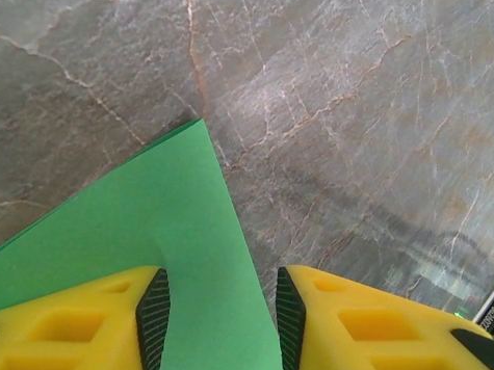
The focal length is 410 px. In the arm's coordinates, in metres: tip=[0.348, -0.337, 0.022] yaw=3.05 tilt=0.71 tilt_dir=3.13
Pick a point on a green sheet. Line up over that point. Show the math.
Green sheet: pixel (160, 210)
Where the gripper would land: (200, 265)
Error right in the image: about -0.009 m
Error up in the image: about 0.020 m
Image right, in the arm's axes = (cos(yaw), sin(yaw)) = (cos(3.05), sin(3.05)) = (-0.996, 0.091)
Image up, in the arm's axes = (-sin(yaw), cos(yaw)) = (-0.091, -0.996)
Move = error right * image right + error up * image up = -0.009 * (-0.996, 0.091) + 0.020 * (-0.091, -0.996) = (0.007, -0.021) m
Goal = tip + move = (0.348, -0.337) + (0.007, -0.021) = (0.355, -0.358) m
Distance to move = sqrt(0.007^2 + (-0.021)^2) = 0.022 m
Lined up already (within 0.02 m)? 0.022 >= 0.02, so no
